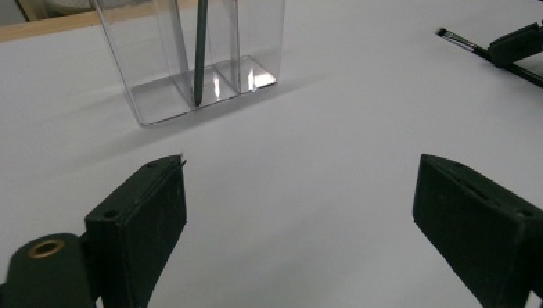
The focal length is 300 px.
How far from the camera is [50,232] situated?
0.169 meters

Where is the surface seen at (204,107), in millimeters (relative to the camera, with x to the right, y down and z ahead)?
(-55, -38, 248)

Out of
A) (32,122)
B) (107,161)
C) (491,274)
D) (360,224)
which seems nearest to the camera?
(491,274)

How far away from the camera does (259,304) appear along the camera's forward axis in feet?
0.487

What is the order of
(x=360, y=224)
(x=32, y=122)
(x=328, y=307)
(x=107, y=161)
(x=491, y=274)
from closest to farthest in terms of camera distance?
(x=491, y=274), (x=328, y=307), (x=360, y=224), (x=107, y=161), (x=32, y=122)

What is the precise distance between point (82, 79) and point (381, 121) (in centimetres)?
26.6

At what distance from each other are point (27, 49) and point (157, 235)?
337 mm

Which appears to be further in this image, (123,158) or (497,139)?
(497,139)

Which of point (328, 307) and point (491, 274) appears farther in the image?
point (328, 307)

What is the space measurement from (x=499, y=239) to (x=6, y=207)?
0.781 feet

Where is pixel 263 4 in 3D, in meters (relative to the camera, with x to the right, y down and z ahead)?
(-0.006, -0.107, 0.215)

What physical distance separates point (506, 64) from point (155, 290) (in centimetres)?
37.8

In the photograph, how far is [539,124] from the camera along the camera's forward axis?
25.5cm

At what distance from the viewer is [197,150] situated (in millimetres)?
217

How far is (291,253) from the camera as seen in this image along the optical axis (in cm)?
16.7

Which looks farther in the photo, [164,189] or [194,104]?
[194,104]

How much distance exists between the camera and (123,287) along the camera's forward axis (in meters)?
0.066

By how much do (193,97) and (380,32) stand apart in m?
0.251

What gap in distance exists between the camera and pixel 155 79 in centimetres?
20.8

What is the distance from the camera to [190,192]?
0.630 ft

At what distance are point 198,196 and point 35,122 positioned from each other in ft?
0.493

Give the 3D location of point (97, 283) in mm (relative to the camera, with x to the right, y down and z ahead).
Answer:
(-38, 28, 65)

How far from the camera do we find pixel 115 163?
0.206 metres
